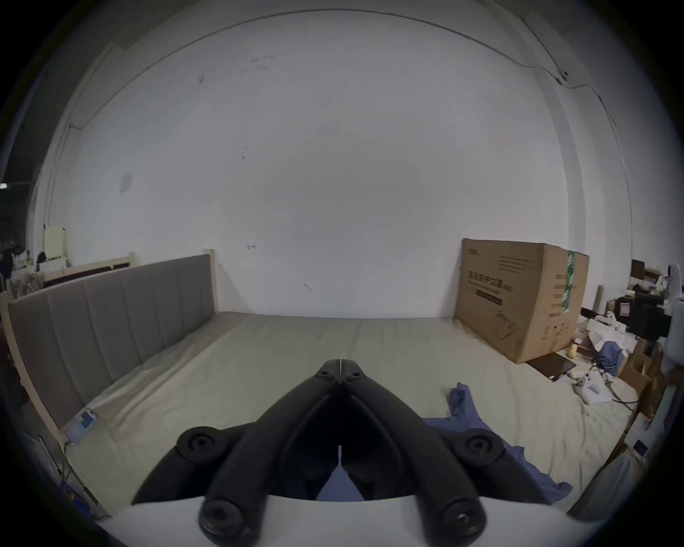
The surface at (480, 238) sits 1089 mm from the camera.
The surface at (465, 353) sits 711 mm from the camera.
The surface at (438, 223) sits 1072 mm from the camera.
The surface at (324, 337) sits 879 mm from the camera.
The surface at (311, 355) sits 725 mm from the camera.
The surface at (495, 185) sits 1017 mm from the camera.
